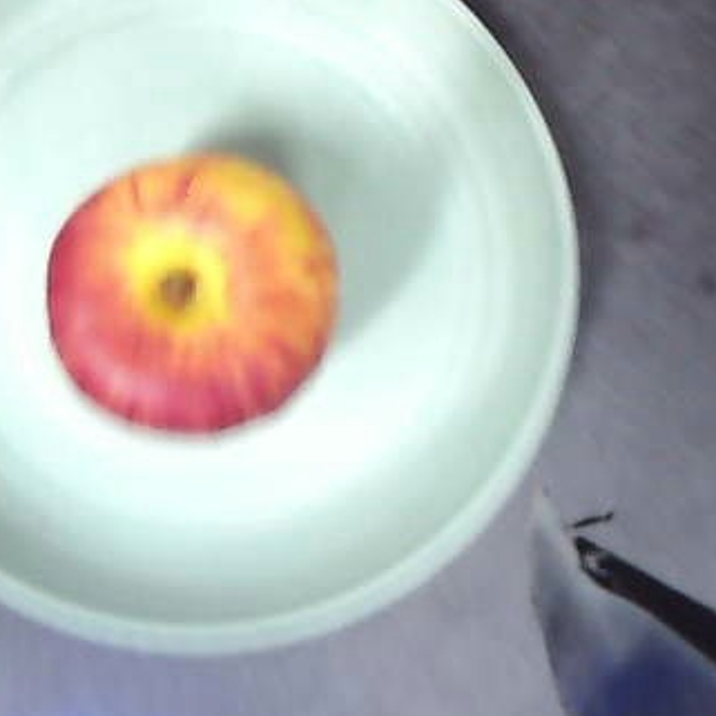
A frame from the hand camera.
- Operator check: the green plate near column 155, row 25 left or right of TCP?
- left
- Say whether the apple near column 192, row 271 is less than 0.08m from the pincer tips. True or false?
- false
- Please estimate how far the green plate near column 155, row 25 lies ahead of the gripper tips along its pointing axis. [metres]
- 0.174m
